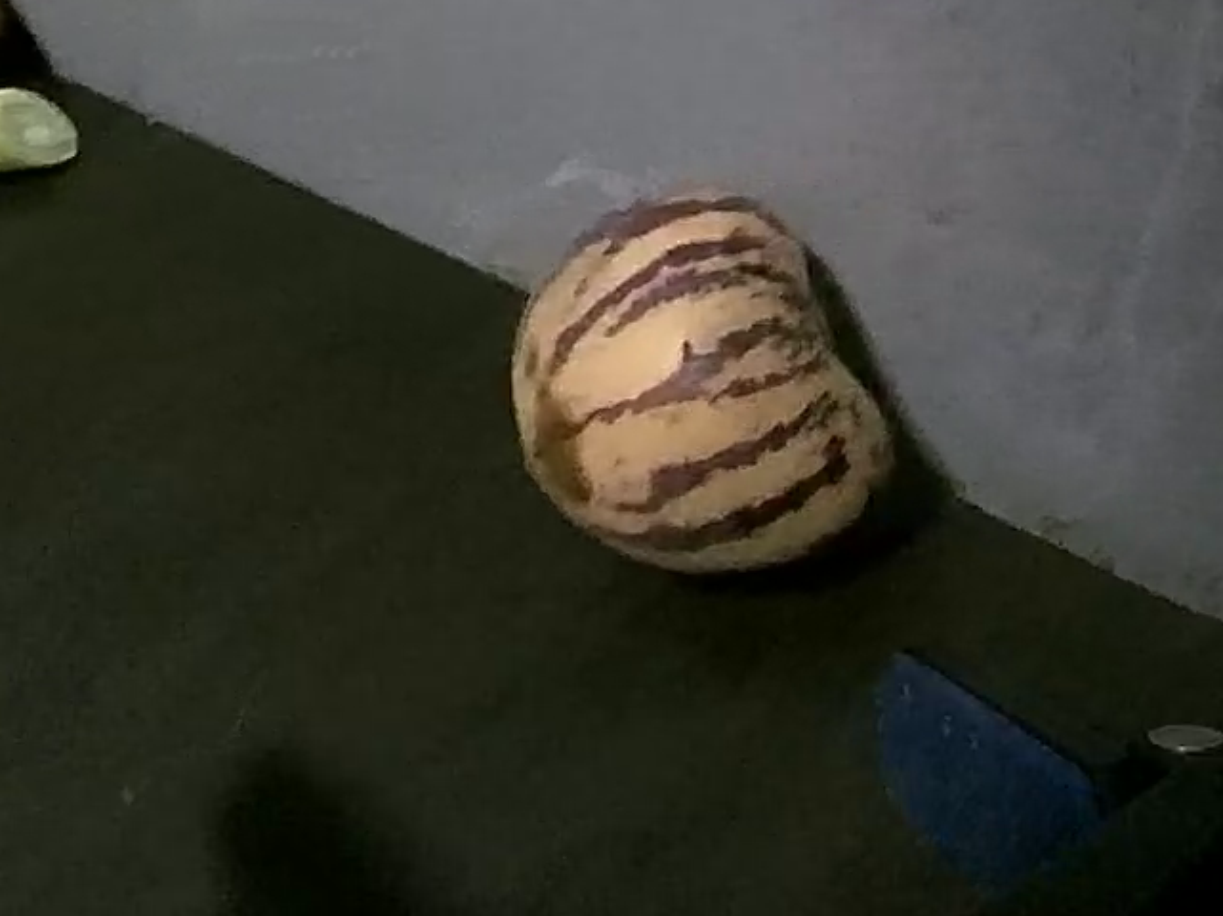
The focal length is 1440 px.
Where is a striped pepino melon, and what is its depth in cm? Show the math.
Location: (693, 422)
Opposite edges: (601, 224), (766, 566)
Apparent size = √((766 - 601)² + (566 - 224)²) = 380 px
Actual size ≈ 4.9 cm
Distance from the camera = focal length · actual size / apparent size = 1440 · 4.9 / 380 = 18.6 cm
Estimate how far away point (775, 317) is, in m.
0.172
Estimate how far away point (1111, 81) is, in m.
0.141
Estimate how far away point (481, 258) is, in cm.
27.3
